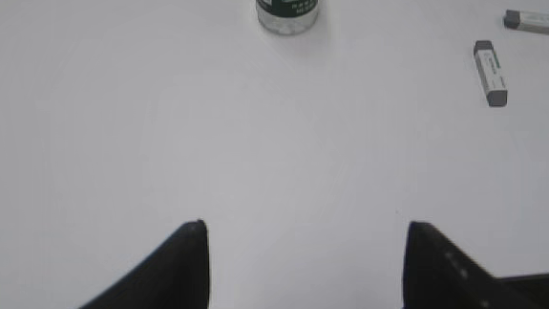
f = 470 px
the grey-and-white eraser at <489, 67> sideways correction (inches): right by 6.7
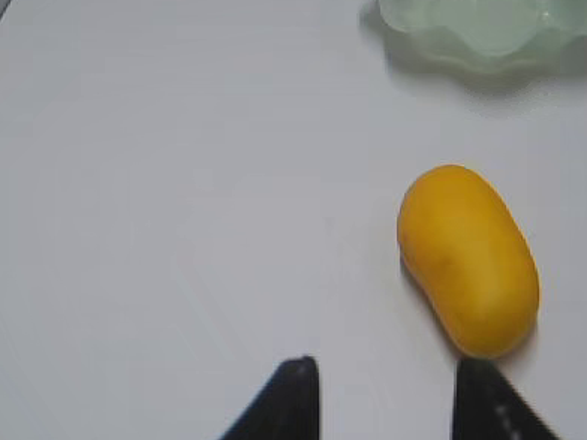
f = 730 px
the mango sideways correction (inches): right by 1.8
